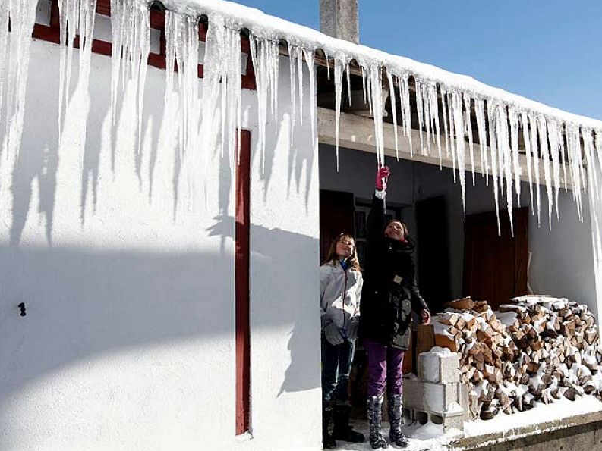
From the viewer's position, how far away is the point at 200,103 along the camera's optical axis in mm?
3682

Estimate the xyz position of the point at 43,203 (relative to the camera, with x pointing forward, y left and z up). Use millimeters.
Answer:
(3085, 1382, 118)

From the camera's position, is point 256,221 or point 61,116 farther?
point 256,221

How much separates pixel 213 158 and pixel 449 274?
4583 millimetres

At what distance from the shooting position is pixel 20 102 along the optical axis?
2970 millimetres

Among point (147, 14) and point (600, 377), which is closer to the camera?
point (147, 14)

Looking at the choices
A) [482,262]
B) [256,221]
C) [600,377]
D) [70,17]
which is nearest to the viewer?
[70,17]

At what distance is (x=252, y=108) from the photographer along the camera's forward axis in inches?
154

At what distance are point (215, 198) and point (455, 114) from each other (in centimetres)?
213

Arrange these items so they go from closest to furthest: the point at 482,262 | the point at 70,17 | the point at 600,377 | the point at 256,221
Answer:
the point at 70,17 < the point at 256,221 < the point at 600,377 < the point at 482,262

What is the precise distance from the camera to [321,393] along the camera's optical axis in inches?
158

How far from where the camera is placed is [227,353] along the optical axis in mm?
3621

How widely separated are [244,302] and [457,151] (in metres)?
2.37

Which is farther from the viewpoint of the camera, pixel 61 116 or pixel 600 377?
pixel 600 377

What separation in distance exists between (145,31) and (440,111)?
2.93 m

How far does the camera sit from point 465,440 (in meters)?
4.32

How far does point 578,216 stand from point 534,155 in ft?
4.13

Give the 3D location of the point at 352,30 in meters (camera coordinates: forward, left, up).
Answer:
(5.73, -0.52, 1.95)

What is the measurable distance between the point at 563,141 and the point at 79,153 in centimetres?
493

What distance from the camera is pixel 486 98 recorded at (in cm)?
469

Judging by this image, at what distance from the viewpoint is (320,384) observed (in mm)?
3991

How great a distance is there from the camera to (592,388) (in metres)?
5.72

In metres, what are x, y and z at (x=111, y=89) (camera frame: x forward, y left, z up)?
(3.29, 1.08, 0.78)
